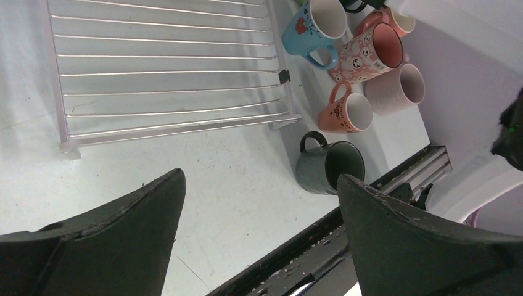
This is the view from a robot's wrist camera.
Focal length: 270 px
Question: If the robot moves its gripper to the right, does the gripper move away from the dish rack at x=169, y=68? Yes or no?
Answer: Yes

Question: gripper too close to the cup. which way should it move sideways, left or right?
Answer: left

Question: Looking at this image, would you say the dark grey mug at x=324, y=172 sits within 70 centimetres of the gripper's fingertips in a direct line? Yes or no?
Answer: Yes

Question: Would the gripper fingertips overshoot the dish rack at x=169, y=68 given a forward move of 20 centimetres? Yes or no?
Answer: No

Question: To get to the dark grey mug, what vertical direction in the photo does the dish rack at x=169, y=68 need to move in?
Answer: down

